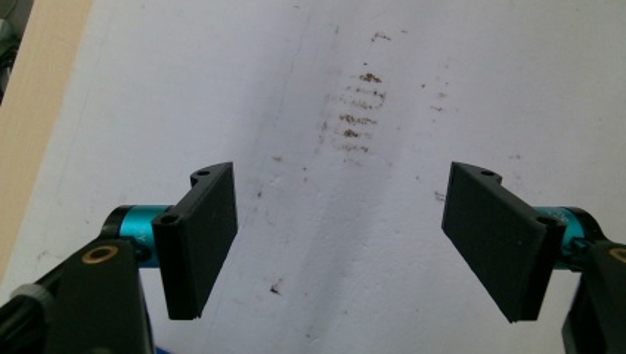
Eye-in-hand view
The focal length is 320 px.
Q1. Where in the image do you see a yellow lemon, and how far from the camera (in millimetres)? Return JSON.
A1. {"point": null, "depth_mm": null}

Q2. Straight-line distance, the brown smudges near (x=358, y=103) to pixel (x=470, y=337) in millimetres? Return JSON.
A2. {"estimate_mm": 189}

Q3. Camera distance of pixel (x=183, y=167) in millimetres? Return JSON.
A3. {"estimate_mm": 270}

